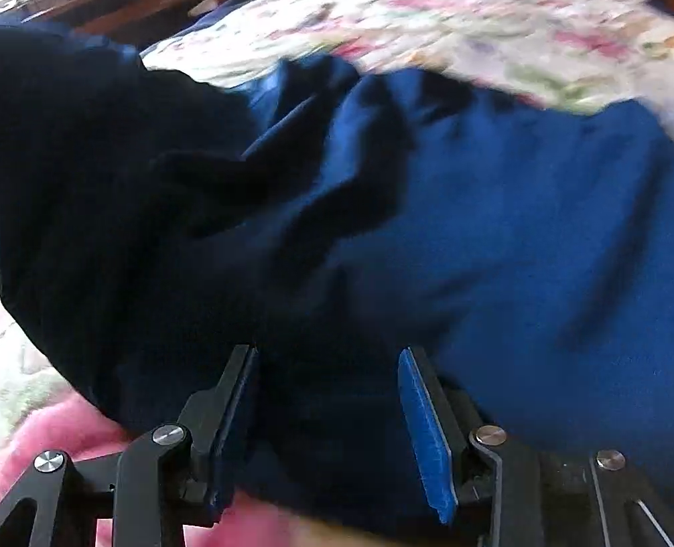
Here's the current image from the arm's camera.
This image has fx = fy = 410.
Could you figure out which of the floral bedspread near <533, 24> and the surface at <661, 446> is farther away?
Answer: the floral bedspread near <533, 24>
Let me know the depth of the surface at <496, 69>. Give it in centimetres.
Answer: The surface at <496, 69> sits about 35.8 centimeters away.
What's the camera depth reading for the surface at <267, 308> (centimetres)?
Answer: 13.5 centimeters, roughly.
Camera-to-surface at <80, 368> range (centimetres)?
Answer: The surface at <80, 368> sits about 12.5 centimeters away.
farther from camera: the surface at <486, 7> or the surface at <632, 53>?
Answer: The surface at <486, 7> is further away.
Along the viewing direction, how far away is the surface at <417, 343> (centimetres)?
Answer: Roughly 13.2 centimeters from the viewpoint.
